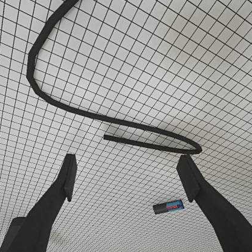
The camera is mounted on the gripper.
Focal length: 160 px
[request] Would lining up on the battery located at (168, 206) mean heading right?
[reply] yes
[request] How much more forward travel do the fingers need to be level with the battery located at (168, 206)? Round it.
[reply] 5 centimeters
